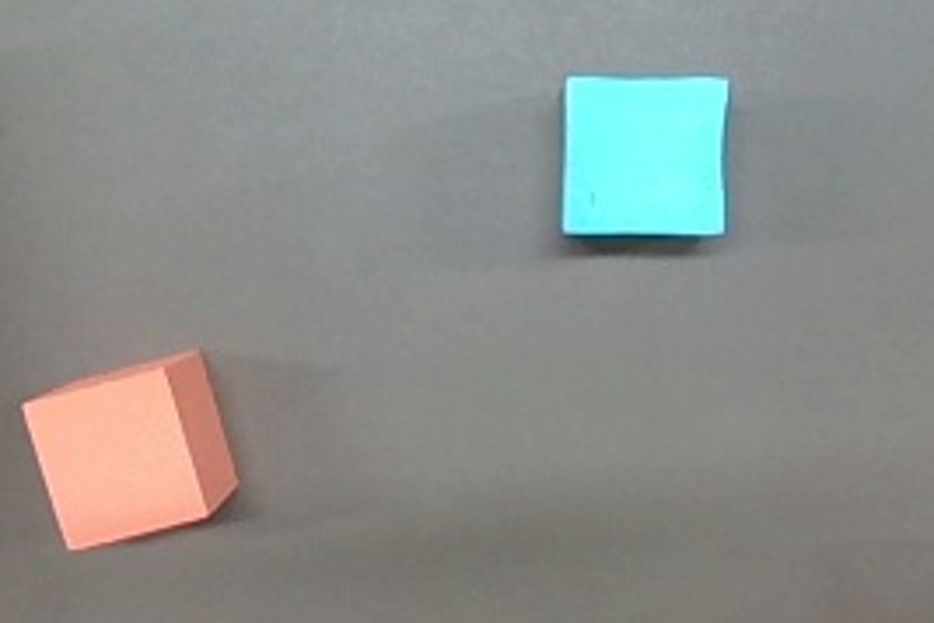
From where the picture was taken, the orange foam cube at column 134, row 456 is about 53.8 cm away.
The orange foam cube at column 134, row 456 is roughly 7.6 cm across.
